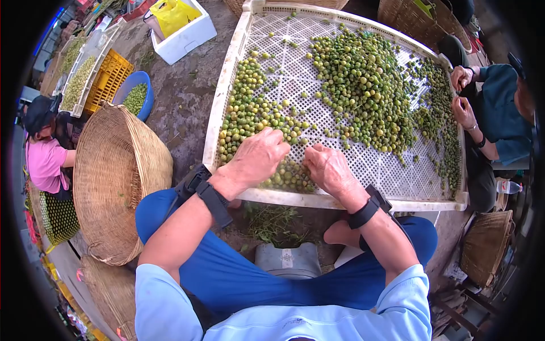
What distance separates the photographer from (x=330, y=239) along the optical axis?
0.583 m

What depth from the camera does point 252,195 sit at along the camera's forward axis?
0.333 m

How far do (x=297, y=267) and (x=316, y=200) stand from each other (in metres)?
0.274

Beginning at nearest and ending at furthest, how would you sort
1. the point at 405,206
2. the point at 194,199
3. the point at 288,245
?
the point at 194,199
the point at 405,206
the point at 288,245

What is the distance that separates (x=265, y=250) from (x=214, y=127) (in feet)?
1.530

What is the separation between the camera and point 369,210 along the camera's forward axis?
25.8 cm

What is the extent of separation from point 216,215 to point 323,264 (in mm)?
608

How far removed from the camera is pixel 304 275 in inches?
17.31

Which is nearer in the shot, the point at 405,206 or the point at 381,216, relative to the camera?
the point at 381,216

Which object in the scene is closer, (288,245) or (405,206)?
(405,206)

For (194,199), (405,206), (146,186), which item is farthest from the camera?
(146,186)

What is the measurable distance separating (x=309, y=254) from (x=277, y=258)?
120 millimetres

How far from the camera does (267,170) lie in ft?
0.905

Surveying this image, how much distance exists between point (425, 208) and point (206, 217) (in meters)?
0.500

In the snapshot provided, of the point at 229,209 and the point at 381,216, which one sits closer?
the point at 381,216

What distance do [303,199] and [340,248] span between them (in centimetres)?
47.0

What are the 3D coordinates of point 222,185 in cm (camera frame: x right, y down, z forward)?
(-8.2, 2.7, 25.2)

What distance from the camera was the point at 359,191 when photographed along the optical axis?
285 mm

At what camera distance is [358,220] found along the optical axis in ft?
0.884

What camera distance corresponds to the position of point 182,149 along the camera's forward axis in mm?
667

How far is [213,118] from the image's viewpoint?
13.47 inches

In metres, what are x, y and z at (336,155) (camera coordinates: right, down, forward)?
(0.104, -0.021, 0.297)

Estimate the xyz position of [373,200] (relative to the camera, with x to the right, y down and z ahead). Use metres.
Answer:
(0.169, 0.057, 0.270)
